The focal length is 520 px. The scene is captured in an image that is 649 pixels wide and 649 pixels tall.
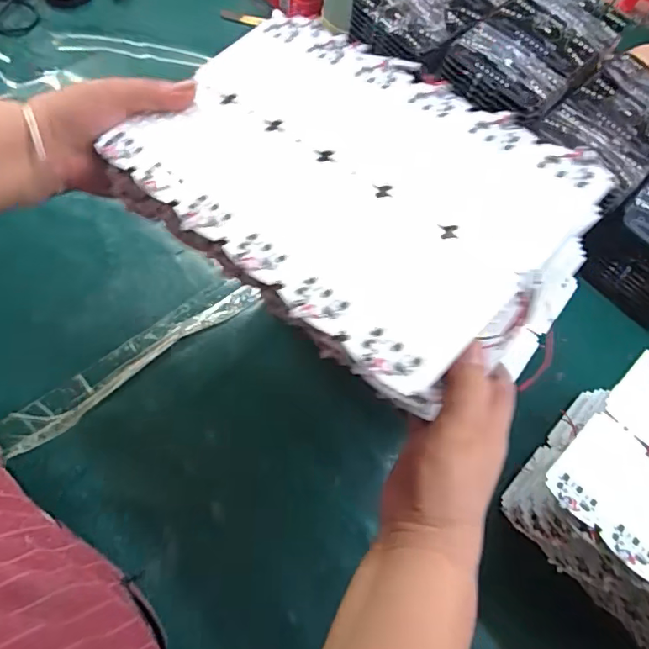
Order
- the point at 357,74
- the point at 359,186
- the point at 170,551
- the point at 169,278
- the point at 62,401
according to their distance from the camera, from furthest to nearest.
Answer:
the point at 169,278 > the point at 62,401 > the point at 170,551 > the point at 357,74 > the point at 359,186

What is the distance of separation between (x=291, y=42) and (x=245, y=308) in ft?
1.00

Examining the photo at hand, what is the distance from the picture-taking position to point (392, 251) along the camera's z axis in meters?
0.29

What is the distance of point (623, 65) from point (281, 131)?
22.88 inches

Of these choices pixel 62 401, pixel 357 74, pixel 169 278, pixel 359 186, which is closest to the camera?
pixel 359 186

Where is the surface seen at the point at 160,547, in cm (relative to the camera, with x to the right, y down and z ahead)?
(-15.3, 21.1, 49.6)

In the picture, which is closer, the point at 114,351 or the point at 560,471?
the point at 560,471

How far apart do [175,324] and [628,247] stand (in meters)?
0.57

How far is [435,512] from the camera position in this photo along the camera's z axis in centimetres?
27.9

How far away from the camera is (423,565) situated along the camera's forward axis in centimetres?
26.9

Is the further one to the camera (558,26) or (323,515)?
(558,26)

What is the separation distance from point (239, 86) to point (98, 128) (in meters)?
0.11

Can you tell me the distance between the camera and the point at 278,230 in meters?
0.32

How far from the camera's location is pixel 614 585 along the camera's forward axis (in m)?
0.43

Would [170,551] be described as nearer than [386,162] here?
No

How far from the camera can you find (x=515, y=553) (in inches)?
21.08

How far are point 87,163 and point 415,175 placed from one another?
0.826ft

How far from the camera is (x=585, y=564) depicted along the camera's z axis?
0.45 meters

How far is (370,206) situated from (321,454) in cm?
32.2

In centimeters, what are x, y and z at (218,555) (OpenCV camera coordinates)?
(-10.1, 22.1, 50.0)

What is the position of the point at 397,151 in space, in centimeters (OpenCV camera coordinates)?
(4.8, -11.2, 33.2)

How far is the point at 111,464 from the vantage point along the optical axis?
0.53 metres

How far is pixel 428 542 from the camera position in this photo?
273mm
